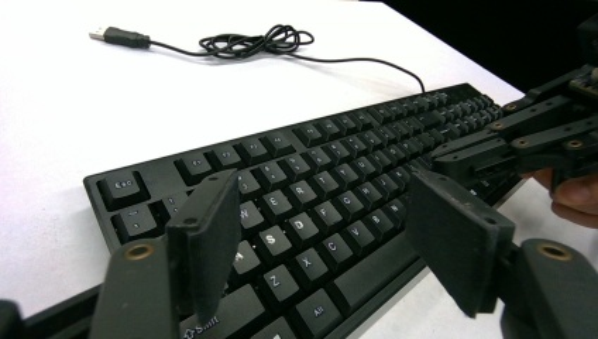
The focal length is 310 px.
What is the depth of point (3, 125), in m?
0.176
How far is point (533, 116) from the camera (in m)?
0.184
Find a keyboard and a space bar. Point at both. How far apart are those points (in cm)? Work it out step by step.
Keyboard: pixel (326, 259), depth: about 16.1 cm
Space bar: pixel (354, 287), depth: about 15.2 cm
Offset across the image: about 1.8 cm
Depth offset = 16.1 - 15.2 = 0.9 cm
Total distance = sqrt(offset across the image^2 + depth offset^2) = sqrt(1.8^2 + 0.9^2) = 2.0 cm
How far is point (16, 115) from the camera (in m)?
0.184
